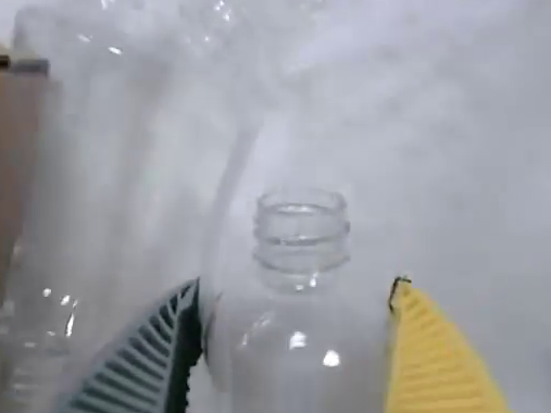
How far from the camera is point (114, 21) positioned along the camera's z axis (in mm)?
130

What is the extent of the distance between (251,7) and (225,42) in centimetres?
1.1

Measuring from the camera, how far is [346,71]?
0.14 m

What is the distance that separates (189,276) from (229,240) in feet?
0.06

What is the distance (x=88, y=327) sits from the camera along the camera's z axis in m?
0.16

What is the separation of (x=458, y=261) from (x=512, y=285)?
0.065ft

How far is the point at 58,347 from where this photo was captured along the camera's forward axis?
16.4 cm

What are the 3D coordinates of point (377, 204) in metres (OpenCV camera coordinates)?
(0.030, 0.000, 0.149)

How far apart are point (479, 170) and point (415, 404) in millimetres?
83

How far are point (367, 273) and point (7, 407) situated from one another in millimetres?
136

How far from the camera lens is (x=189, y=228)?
15.0cm

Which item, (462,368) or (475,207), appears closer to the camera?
(462,368)

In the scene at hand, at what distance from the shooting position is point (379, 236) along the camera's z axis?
0.15 meters

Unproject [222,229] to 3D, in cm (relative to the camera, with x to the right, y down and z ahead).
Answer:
(-1.6, 0.7, 14.9)

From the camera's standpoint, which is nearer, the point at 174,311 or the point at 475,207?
the point at 174,311

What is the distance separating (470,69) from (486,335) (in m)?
0.09

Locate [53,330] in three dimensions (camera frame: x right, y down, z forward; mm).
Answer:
(-74, 42, 162)

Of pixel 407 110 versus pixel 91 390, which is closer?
pixel 91 390

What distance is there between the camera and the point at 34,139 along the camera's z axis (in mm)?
140

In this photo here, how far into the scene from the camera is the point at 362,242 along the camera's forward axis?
0.499 ft

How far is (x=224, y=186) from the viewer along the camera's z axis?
0.478 ft
